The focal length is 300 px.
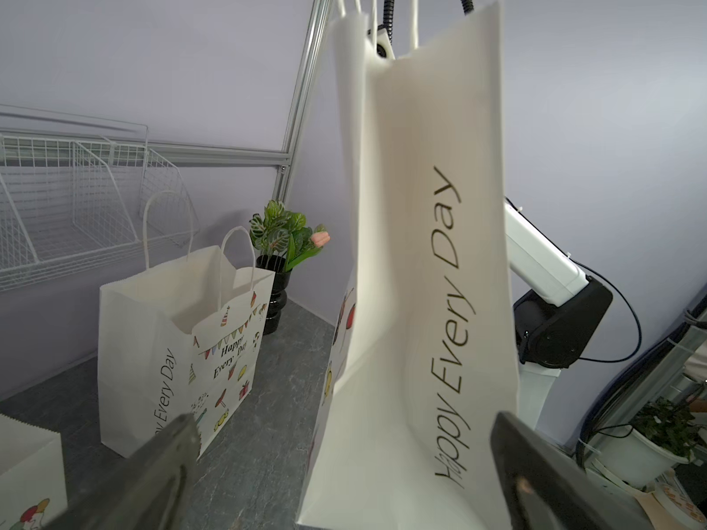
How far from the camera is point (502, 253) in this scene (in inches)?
4.43

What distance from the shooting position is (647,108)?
0.599 meters

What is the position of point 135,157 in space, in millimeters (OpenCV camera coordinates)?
(-372, -171, 485)

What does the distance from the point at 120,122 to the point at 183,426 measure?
1.851 ft

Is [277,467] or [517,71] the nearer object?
[277,467]

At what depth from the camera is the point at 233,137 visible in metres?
0.687

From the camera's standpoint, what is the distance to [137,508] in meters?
0.067

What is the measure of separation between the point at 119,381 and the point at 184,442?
41.8 centimetres

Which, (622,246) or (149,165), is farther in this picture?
(622,246)

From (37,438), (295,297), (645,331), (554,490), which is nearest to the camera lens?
(554,490)

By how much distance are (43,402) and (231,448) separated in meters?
0.315

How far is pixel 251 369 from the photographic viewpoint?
1.938 feet

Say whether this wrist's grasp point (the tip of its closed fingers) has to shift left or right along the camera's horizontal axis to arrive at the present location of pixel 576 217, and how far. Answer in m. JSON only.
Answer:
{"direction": "right", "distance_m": 0.491}

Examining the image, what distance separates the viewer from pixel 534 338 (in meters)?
0.397

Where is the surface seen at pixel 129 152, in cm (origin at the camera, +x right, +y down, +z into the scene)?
(-37.2, -17.5, 47.1)

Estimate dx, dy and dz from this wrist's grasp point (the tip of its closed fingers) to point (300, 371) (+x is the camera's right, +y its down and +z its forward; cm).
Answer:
(-12.5, 19.1, 61.8)

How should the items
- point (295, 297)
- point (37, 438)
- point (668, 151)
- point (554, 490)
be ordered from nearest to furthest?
point (554, 490) → point (37, 438) → point (668, 151) → point (295, 297)

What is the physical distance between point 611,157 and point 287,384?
32.22 inches

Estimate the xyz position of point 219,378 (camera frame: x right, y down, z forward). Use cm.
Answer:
(-20.5, 16.2, 44.5)

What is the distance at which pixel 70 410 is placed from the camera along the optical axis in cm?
47.0

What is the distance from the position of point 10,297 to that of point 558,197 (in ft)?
3.363

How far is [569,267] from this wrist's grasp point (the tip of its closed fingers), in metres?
0.393

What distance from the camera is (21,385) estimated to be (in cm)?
48.0

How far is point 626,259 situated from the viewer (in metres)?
0.661

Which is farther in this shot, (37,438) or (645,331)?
(645,331)

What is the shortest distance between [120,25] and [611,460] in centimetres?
128.2

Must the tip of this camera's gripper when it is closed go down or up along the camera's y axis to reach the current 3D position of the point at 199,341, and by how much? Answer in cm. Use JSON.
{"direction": "down", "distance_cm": 4.2}
